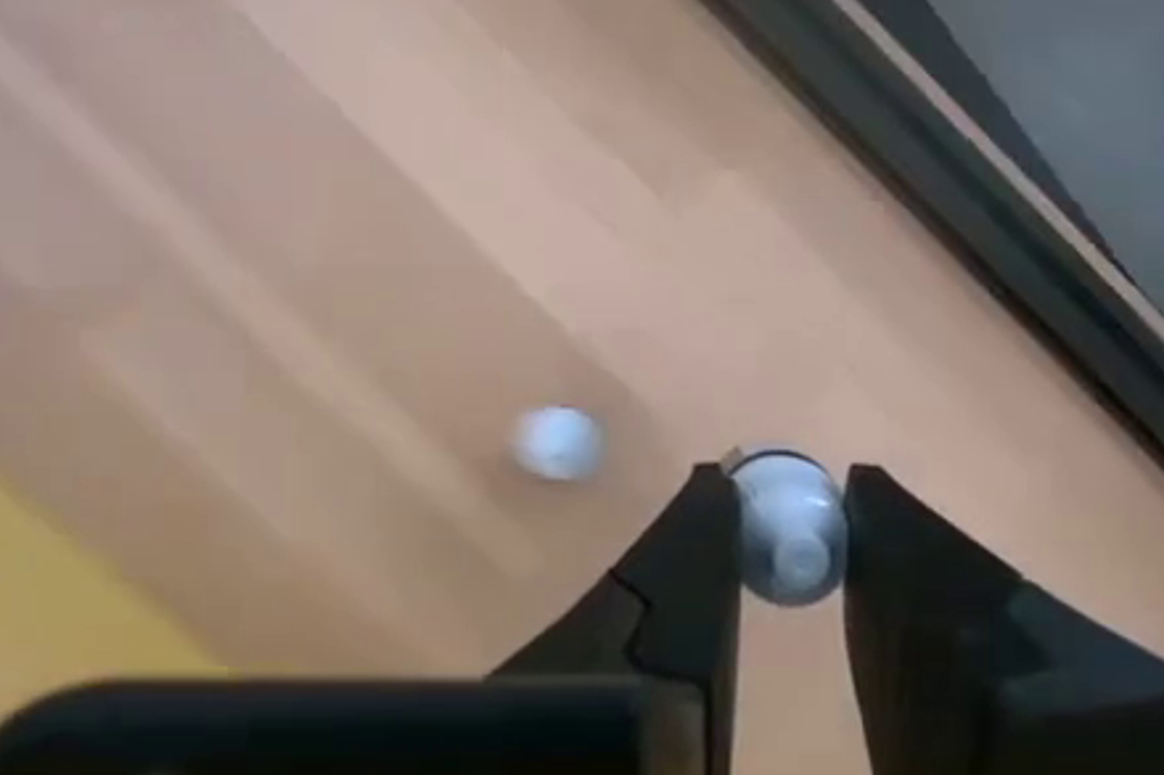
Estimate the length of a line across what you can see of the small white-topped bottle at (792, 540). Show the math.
Physical size ~ 1.9 cm
Opposite edges: (781, 451), (800, 603)
Apparent size = sqrt((800 - 781)**2 + (603 - 451)**2) = 153 px
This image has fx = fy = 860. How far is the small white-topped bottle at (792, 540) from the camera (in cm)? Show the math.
Depth = focal length * physical size / apparent size = 860 * 1.9 / 153 = 10.7 cm
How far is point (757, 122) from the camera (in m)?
0.251
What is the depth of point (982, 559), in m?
0.080
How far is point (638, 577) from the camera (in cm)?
7.5
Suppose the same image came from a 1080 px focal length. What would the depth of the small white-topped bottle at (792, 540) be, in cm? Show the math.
Depth = focal length * physical size / apparent size = 1080 * 1.9 / 153 = 13.4 cm
